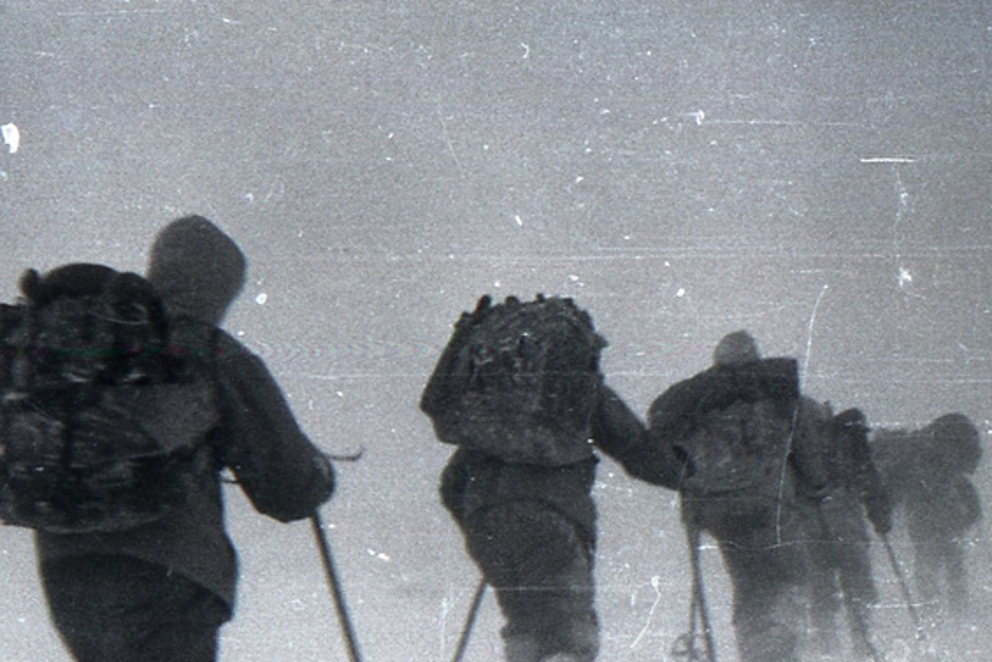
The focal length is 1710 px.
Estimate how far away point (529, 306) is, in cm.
400.9
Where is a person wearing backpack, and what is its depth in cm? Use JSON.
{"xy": [139, 527], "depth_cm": 384.8}
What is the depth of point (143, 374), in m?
3.814
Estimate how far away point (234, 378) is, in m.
3.915
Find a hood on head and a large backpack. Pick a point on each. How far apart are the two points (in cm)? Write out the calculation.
Hood on head: at (195, 269), depth ≈ 399.0 cm
Large backpack: at (86, 404), depth ≈ 376.4 cm
Gap in the image plane ≈ 38.1 cm
Depth gap = 399.0 - 376.4 = 22.6 cm
Distance = sqrt(gap in the image plane^2 + depth gap^2) = sqrt(38.1^2 + 22.6^2) = 44.3 cm
